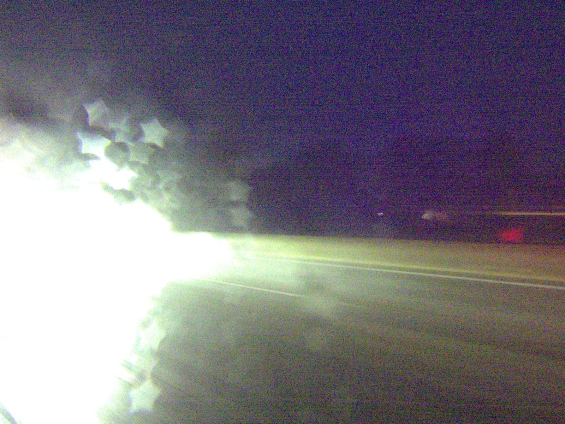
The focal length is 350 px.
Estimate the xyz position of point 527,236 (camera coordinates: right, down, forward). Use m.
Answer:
(6.91, 0.68, 10.42)

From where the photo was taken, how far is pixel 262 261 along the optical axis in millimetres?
13892

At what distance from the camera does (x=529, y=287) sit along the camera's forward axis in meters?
8.02

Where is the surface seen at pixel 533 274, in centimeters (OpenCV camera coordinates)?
(593, 144, 873)

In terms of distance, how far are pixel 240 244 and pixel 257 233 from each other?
1.01 m

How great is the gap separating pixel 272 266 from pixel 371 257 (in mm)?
3947

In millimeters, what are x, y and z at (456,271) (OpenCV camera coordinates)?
(4623, 1537, 9705)

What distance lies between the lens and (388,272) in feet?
31.6

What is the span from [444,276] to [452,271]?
1.04 metres

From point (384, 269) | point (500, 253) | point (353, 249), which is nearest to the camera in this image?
point (500, 253)

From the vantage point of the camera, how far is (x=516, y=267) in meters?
9.03

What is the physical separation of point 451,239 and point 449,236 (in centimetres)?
16

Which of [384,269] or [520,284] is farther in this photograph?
[384,269]

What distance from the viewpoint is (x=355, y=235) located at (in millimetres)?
11808

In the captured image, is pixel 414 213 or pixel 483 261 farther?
pixel 414 213

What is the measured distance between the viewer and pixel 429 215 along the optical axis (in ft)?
153

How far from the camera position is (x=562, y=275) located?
8477mm

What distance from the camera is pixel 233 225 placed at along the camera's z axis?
610 inches

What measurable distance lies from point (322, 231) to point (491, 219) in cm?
3424

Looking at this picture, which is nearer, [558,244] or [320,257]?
[558,244]

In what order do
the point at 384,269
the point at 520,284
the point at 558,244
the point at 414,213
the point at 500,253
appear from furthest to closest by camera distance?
1. the point at 414,213
2. the point at 384,269
3. the point at 500,253
4. the point at 558,244
5. the point at 520,284

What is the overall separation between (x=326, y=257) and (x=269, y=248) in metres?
2.58

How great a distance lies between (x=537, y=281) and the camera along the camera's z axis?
27.9 feet
